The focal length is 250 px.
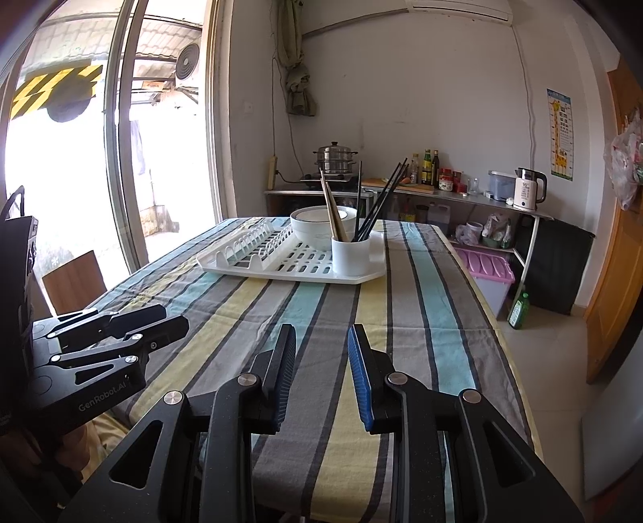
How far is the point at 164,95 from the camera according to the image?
211.8cm

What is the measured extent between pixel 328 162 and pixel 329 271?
126.5cm

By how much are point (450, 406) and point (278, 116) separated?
6.172 ft

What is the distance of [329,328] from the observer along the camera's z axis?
12.47 inches

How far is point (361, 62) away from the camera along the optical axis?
1.356 m

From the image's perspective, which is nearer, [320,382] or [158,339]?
[158,339]

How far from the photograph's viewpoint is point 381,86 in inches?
55.16

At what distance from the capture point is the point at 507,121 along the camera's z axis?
1.103 m

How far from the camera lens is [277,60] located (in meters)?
1.303

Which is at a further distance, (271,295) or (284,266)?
(284,266)

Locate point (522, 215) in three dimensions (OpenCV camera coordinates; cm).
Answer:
(139.3, -37.6, 124.4)

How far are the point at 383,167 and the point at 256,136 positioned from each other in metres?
0.912

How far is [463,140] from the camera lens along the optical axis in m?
1.322

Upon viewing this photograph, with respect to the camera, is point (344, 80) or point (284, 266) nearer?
point (284, 266)

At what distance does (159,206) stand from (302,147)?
2440mm

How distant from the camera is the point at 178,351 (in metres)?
0.269

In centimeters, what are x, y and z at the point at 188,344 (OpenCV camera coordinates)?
(-17.2, 9.9, 28.3)
